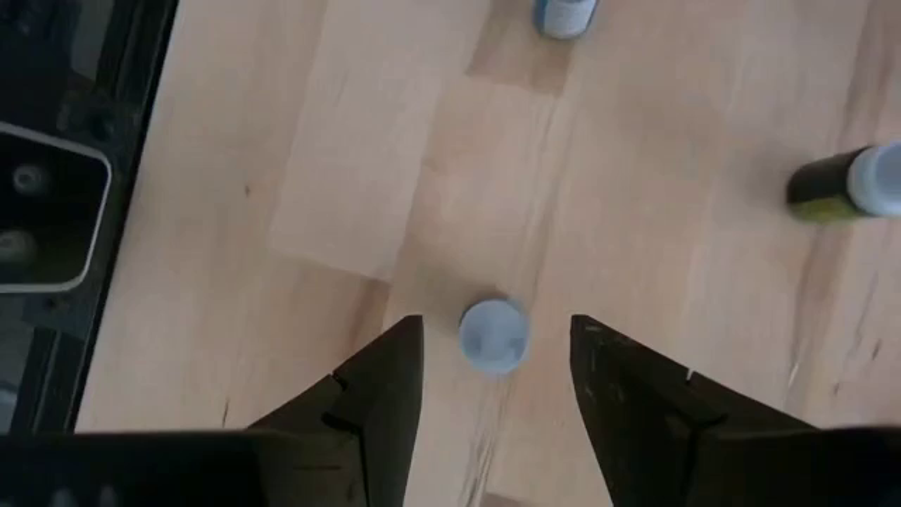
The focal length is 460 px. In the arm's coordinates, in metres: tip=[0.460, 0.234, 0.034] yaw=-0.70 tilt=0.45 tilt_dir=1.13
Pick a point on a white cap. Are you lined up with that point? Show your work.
White cap: pixel (874, 175)
Going straight down, the gripper lands at: (501, 332)
Offset right in the image ≈ 0.088 m
Offset up in the image ≈ 0.036 m
Image right, in the arm's axes = (cos(yaw), sin(yaw)) = (cos(-0.70), sin(-0.70)) = (0.765, -0.644)
Image up, in the arm's axes = (-sin(yaw), cos(yaw)) = (0.644, 0.765)
Move = offset right × image right + offset up × image up = 0.088 × (0.765, -0.644) + 0.036 × (0.644, 0.765) = (0.091, -0.029) m
New position = tip + move = (0.460, 0.234) + (0.091, -0.029) = (0.551, 0.205) m
Length of the move = √(0.091² + (-0.029)²) = 0.096 m
Lined up (within 0.02 m)? 0.096 ≥ 0.02, so no
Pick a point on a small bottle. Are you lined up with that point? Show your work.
Small bottle: pixel (846, 185)
Going straight down, the gripper lands at: (501, 332)
Offset right in the image ≈ 0.088 m
Offset up in the image ≈ 0.036 m
Image right, in the arm's axes = (cos(yaw), sin(yaw)) = (cos(-0.70), sin(-0.70)) = (0.765, -0.644)
Image up, in the arm's axes = (-sin(yaw), cos(yaw)) = (0.644, 0.765)
Move = offset right × image right + offset up × image up = 0.088 × (0.765, -0.644) + 0.036 × (0.644, 0.765) = (0.091, -0.029) m
New position = tip + move = (0.460, 0.234) + (0.091, -0.029) = (0.551, 0.205) m
Length of the move = √(0.091² + (-0.029)²) = 0.096 m
Lined up (within 0.02 m)? 0.096 ≥ 0.02, so no
